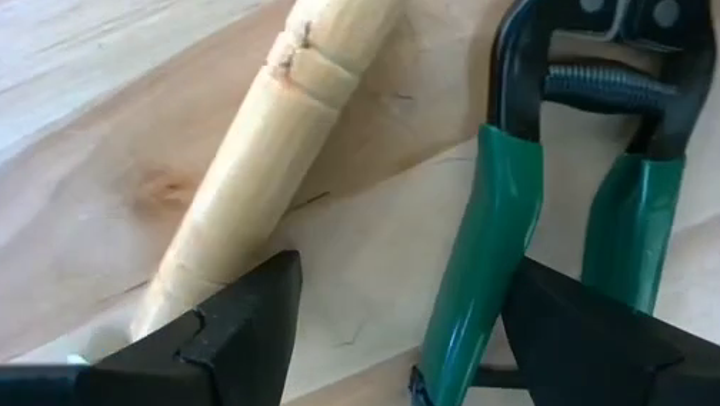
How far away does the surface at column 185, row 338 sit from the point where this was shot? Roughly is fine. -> About 7 cm
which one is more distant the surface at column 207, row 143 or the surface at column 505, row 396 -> The surface at column 505, row 396
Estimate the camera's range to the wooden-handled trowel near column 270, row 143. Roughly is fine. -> About 8 cm
